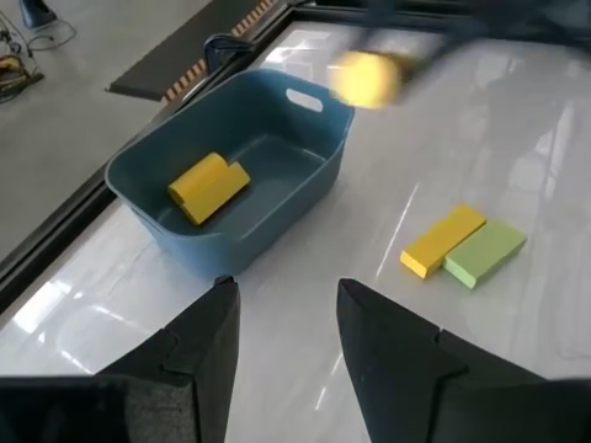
> Which lateral side of the lime-green bar seen at (485, 251), as seen in the photo, are the fingertips on?
left
> If the gripper wants to steer clear of the yellow bar seen at (441, 240), which way should it move laterally?
left
